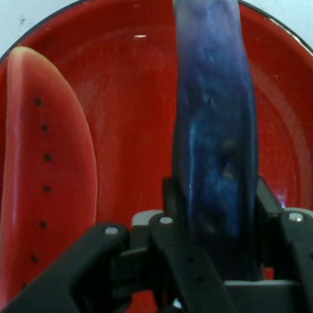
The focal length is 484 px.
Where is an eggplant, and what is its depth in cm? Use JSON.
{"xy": [213, 135], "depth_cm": 15.6}
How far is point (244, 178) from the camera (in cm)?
15.5
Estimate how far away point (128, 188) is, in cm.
31.9
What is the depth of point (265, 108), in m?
0.318
